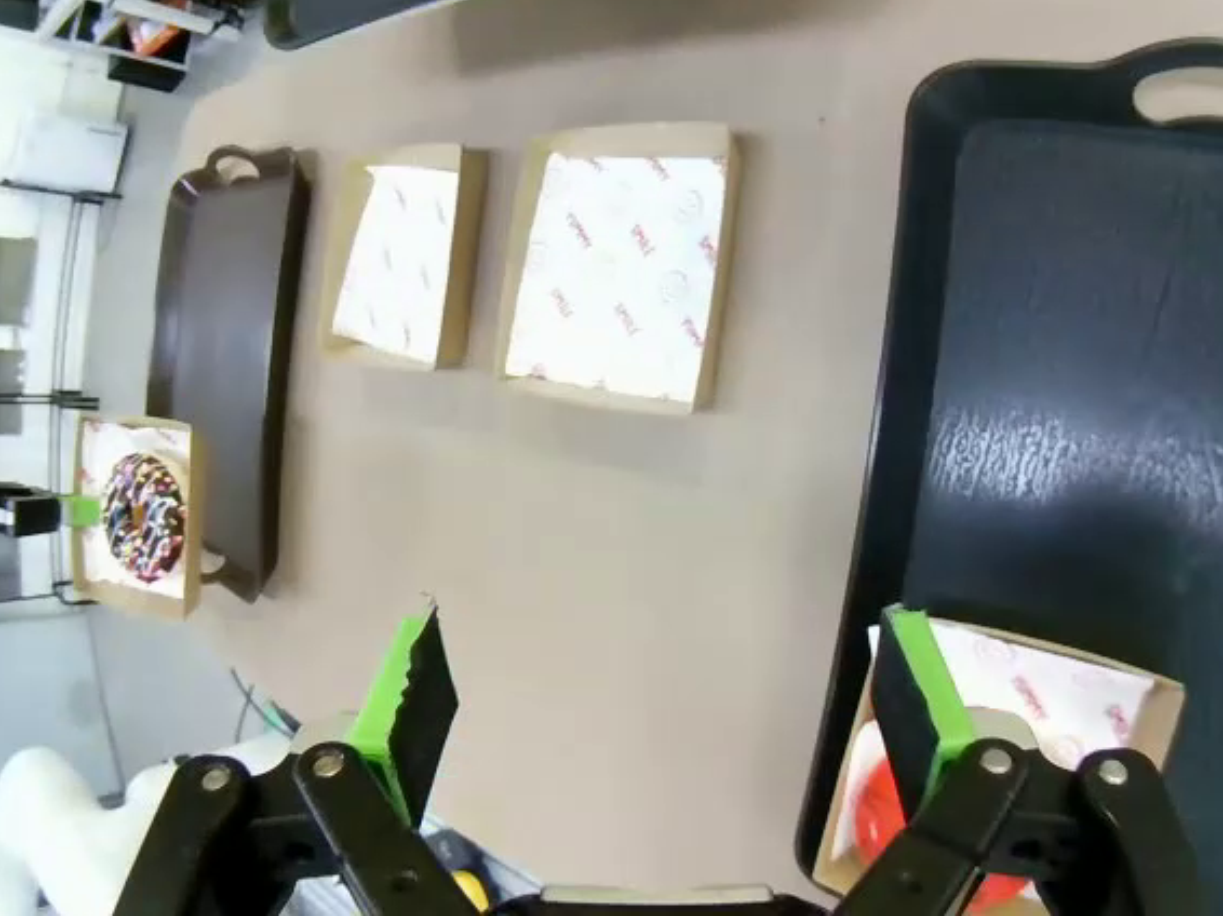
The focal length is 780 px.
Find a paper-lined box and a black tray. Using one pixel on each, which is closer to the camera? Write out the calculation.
Paper-lined box: pixel (623, 234), depth ≈ 42.4 cm
Black tray: pixel (1103, 446), depth ≈ 28.9 cm
Compare the depths: 28.9 < 42.4
Answer: black tray
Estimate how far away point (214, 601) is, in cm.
69.3
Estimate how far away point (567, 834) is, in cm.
44.7
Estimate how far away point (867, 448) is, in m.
0.322
